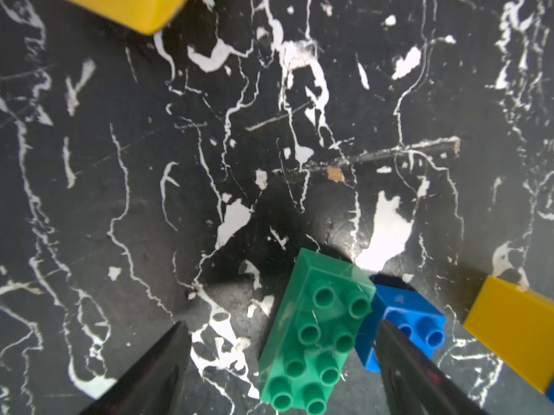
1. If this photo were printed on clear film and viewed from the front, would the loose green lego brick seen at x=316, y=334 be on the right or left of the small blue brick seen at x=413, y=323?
left
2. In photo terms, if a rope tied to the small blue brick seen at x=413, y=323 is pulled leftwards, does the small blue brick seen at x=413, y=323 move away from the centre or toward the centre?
toward the centre
